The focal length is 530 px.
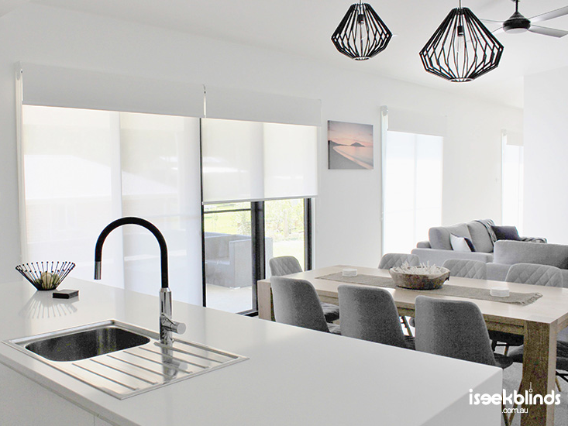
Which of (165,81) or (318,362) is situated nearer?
(318,362)

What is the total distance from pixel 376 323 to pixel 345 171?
3979 millimetres

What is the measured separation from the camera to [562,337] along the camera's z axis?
3.90 m

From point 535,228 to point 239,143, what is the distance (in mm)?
4719

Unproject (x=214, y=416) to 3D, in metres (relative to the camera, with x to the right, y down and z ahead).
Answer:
(-0.17, 0.49, 1.28)

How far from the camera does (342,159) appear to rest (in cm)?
687

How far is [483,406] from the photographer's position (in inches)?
58.5

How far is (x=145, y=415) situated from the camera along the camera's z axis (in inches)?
50.5

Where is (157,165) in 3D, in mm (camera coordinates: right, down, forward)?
(-1191, -450, 4976)

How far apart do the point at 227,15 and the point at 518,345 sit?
11.6 ft

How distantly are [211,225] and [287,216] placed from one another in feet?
3.75

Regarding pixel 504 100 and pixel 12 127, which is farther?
pixel 504 100

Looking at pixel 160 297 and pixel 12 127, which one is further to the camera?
pixel 12 127

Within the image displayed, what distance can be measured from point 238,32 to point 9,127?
2.29 m

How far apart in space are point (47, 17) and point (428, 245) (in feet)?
16.3

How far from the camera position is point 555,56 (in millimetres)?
6653

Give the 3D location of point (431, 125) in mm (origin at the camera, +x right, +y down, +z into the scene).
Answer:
(2330, -1380, 8368)

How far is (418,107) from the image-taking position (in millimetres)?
8172

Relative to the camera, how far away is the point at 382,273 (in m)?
4.32

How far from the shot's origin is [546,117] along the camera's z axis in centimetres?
755

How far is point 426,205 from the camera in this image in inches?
337

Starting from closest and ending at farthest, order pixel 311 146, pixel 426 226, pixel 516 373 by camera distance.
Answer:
pixel 516 373 < pixel 311 146 < pixel 426 226

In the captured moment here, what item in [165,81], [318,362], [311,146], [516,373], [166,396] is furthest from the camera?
[311,146]
